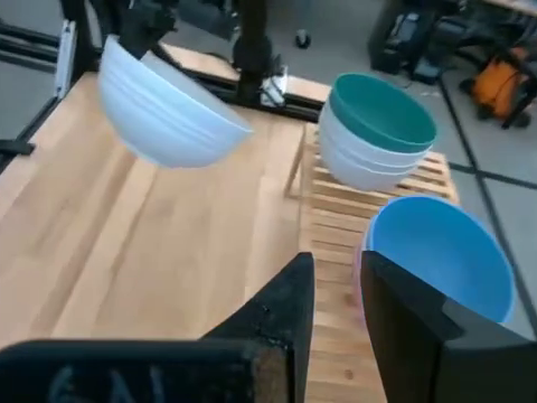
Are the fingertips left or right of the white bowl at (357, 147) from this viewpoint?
Left
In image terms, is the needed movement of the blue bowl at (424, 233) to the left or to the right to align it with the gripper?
Left
